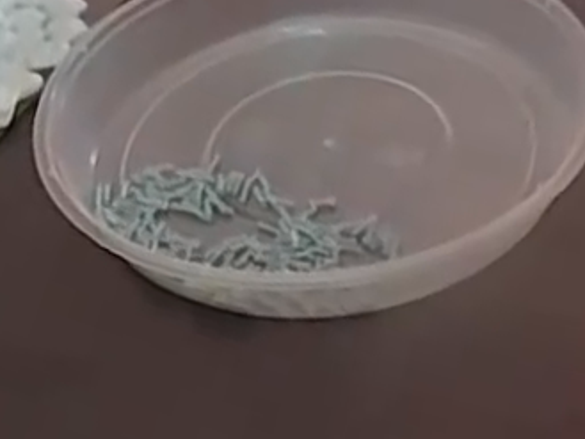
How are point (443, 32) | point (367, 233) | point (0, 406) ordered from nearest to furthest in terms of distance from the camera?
point (0, 406)
point (367, 233)
point (443, 32)

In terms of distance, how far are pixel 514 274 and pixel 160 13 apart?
0.226m

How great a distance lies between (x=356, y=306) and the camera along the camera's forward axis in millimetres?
405

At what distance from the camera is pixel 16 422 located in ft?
1.291

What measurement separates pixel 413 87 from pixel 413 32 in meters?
0.044

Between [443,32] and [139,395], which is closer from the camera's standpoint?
[139,395]

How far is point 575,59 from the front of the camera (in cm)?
46.4

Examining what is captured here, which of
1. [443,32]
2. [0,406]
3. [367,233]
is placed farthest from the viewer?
[443,32]

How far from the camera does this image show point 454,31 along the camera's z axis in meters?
0.530

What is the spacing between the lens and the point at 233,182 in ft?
1.543

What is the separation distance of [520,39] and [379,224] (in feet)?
0.422

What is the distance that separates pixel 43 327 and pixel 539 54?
248mm

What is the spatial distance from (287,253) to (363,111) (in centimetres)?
10.0

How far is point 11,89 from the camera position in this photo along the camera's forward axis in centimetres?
53.5

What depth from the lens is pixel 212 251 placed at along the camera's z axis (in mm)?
439

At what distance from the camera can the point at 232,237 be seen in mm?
445

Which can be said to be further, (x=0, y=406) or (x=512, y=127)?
(x=512, y=127)

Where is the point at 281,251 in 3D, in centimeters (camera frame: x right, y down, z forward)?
(-0.4, 1.3, 43.5)

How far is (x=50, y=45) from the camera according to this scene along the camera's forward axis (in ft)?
1.855

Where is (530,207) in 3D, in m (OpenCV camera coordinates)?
(0.087, -0.004, 0.388)

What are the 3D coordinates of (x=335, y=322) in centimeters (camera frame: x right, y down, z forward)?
(1.6, 3.8, 40.4)

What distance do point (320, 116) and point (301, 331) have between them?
0.132m

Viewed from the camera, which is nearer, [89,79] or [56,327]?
[56,327]
